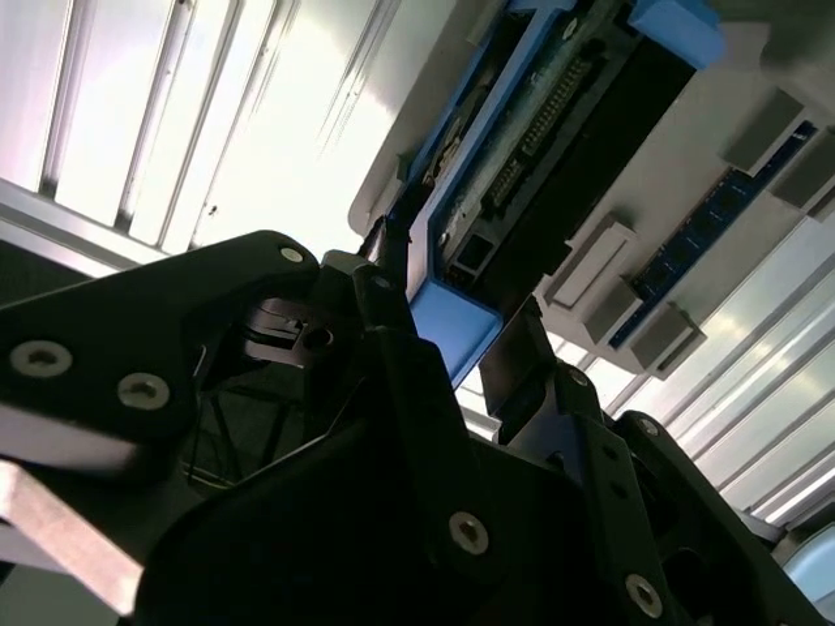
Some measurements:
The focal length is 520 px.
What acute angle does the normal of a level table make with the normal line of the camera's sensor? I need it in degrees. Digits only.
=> 30
